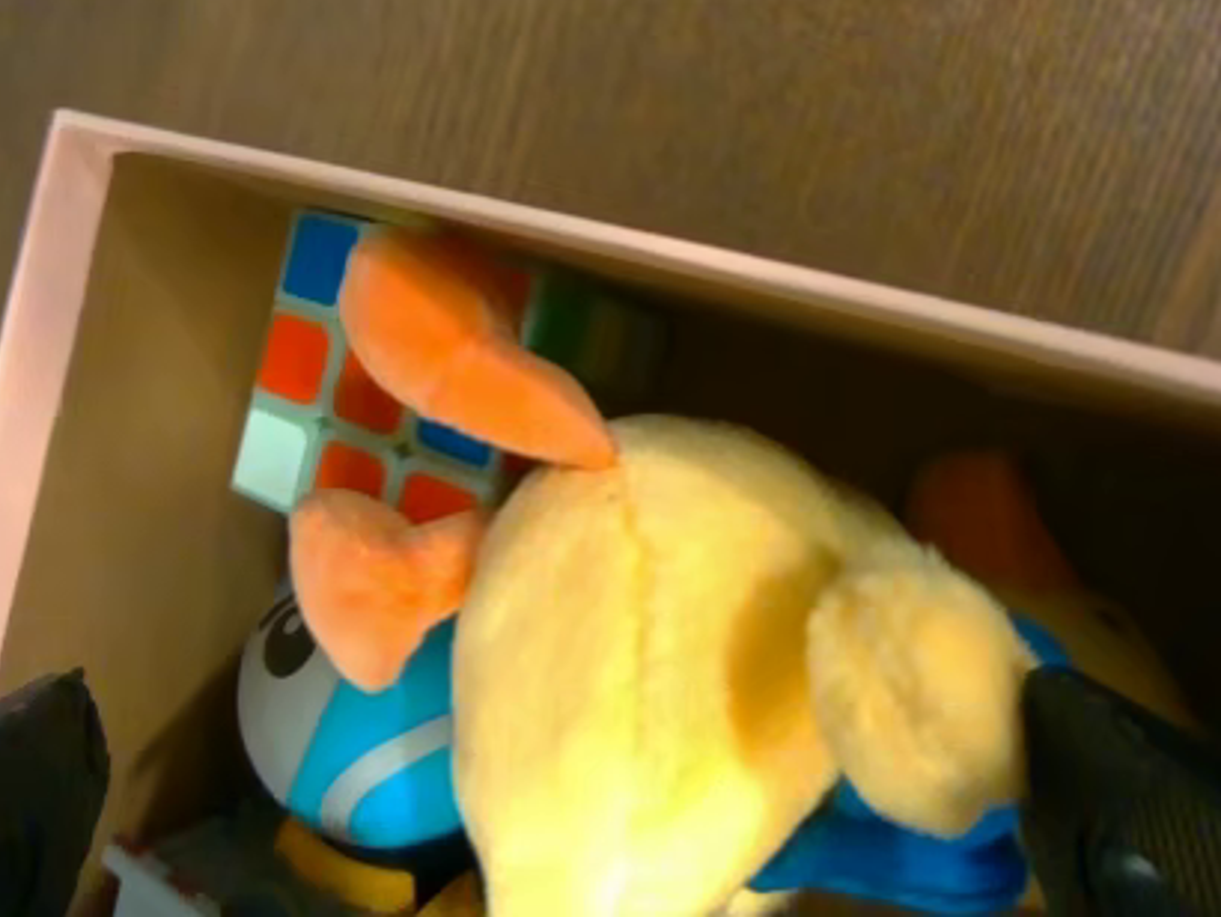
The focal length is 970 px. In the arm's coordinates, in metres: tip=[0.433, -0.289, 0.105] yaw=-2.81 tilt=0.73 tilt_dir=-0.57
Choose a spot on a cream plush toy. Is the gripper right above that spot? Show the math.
Cream plush toy: pixel (728, 650)
Where the gripper would land: (636, 689)
Gap right in the image: about 0.009 m
Gap up in the image: about 0.005 m
Image right, in the arm's axes = (cos(yaw), sin(yaw)) = (cos(-2.81), sin(-2.81)) = (-0.946, -0.326)
Image up, in the arm's axes = (-sin(yaw), cos(yaw)) = (0.326, -0.946)
Move = gap right * image right + gap up * image up = 0.009 * (-0.946, -0.326) + 0.005 * (0.326, -0.946) = (-0.007, -0.008) m
New position = tip + move = (0.433, -0.289) + (-0.007, -0.008) = (0.426, -0.297) m
Length of the move = sqrt((-0.007)^2 + (-0.008)^2) = 0.011 m
Lined up (within 0.02 m)? 0.011 < 0.02, so yes
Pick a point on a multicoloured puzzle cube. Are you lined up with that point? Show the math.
Multicoloured puzzle cube: pixel (332, 439)
Where the gripper would land: (636, 689)
Gap right in the image: about -0.077 m
Gap up in the image: about 0.032 m
Image right, in the arm's axes = (cos(yaw), sin(yaw)) = (cos(-2.81), sin(-2.81)) = (-0.946, -0.326)
Image up, in the arm's axes = (-sin(yaw), cos(yaw)) = (0.326, -0.946)
Move = gap right * image right + gap up * image up = -0.077 * (-0.946, -0.326) + 0.032 * (0.326, -0.946) = (0.083, -0.005) m
New position = tip + move = (0.433, -0.289) + (0.083, -0.005) = (0.516, -0.294) m
Length of the move = sqrt(0.083^2 + (-0.005)^2) = 0.083 m
Lined up (within 0.02 m)? 0.083 >= 0.02, so no
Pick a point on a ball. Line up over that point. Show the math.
Ball: pixel (352, 751)
Where the gripper would land: (636, 689)
Gap right in the image: about -0.067 m
Gap up in the image: about -0.023 m
Image right, in the arm's axes = (cos(yaw), sin(yaw)) = (cos(-2.81), sin(-2.81)) = (-0.946, -0.326)
Image up, in the arm's axes = (-sin(yaw), cos(yaw)) = (0.326, -0.946)
Move = gap right * image right + gap up * image up = -0.067 * (-0.946, -0.326) + (-0.023) * (0.326, -0.946) = (0.056, 0.044) m
New position = tip + move = (0.433, -0.289) + (0.056, 0.044) = (0.489, -0.245) m
Length of the move = sqrt(0.056^2 + 0.044^2) = 0.071 m
Lined up before the move (within 0.02 m)? 0.071 >= 0.02, so no
